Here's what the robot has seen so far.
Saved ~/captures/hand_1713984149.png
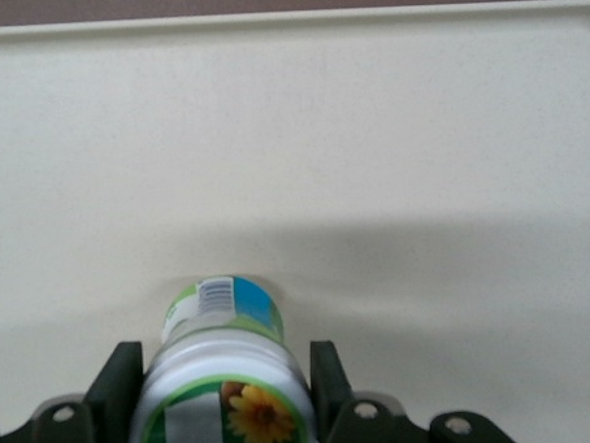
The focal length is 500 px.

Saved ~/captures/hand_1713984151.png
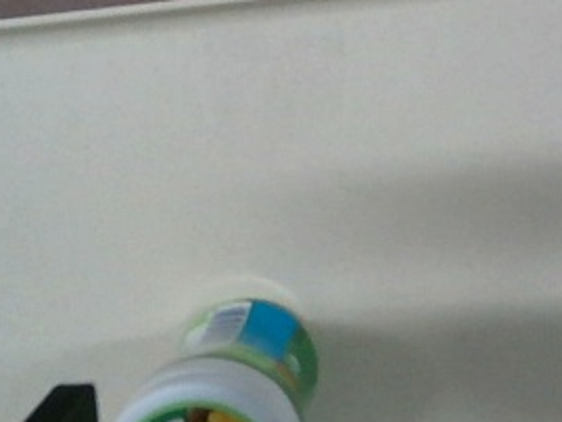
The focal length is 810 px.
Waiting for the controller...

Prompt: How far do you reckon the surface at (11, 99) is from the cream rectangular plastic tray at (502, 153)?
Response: 17.9 centimeters.

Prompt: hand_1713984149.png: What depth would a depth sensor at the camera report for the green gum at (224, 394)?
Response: 13.6 centimeters.

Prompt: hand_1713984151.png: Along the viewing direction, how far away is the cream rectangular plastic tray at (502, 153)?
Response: 28.4 centimeters.

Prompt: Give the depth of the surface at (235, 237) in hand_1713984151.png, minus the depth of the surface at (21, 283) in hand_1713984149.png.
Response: 7.3 centimeters.

